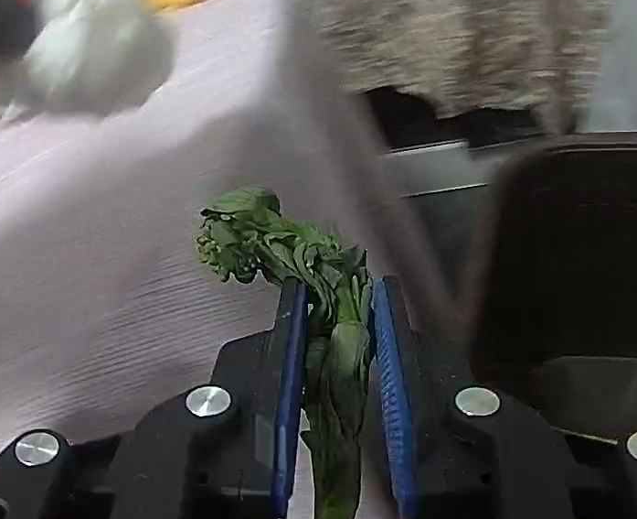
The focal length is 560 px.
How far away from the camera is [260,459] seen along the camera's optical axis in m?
0.08

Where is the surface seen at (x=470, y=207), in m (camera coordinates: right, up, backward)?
(0.298, 0.098, -1.078)

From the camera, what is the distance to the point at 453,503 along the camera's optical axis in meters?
0.07

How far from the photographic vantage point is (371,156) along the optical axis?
0.45 m

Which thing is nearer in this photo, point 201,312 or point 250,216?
point 250,216

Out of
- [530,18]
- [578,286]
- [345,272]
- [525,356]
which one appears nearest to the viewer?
[345,272]

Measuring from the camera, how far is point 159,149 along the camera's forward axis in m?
0.24

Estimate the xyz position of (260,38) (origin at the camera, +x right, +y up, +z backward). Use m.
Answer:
(-0.032, 0.117, -0.284)

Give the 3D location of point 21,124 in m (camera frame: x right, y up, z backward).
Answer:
(-0.186, 0.076, -0.309)

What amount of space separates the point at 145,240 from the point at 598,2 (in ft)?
2.68

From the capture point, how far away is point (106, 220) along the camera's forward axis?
0.22 meters

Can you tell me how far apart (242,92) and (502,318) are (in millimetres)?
260

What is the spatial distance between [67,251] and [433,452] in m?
0.18

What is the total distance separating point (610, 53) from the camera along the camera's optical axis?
1.924ft

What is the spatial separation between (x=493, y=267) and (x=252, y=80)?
20.6 centimetres

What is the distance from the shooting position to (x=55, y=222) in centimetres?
22.7

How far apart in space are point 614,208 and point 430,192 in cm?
73.9

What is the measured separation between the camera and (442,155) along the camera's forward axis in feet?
3.51

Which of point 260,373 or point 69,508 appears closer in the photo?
point 69,508

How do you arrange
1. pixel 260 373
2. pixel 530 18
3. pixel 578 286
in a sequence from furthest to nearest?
pixel 530 18, pixel 578 286, pixel 260 373

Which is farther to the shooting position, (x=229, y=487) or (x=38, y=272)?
(x=38, y=272)

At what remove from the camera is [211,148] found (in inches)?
9.01

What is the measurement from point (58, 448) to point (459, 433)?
0.06 metres
